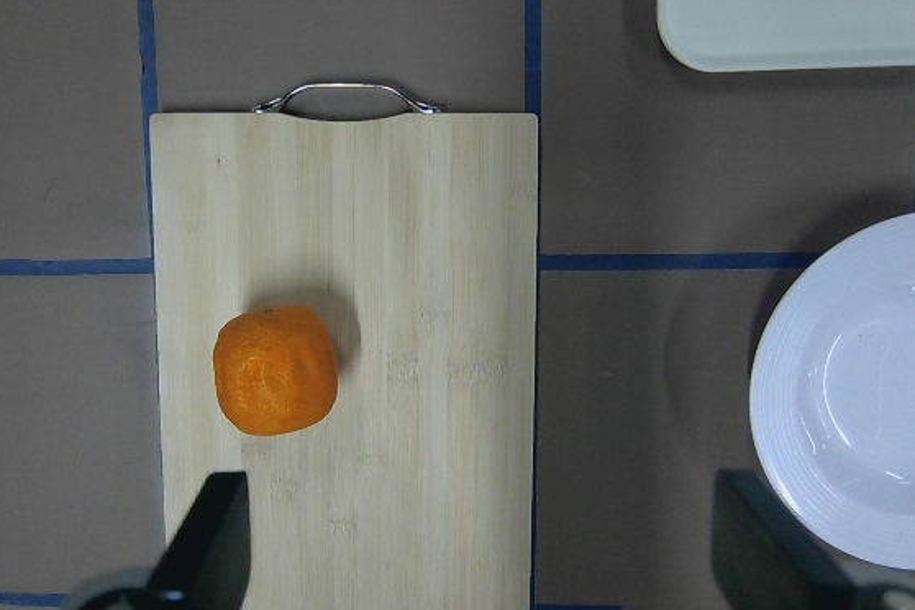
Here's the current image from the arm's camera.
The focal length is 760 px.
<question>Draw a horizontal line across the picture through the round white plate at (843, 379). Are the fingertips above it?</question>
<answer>no</answer>
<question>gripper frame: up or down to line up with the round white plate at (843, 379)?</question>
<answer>down</answer>
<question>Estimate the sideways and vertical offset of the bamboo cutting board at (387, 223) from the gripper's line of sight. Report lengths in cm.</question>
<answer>left 3.3; up 1.9</answer>
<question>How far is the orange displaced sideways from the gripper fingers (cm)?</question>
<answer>left 9.2</answer>
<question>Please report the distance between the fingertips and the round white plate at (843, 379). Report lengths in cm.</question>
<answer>40.4</answer>
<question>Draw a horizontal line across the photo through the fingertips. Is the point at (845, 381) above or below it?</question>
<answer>above</answer>
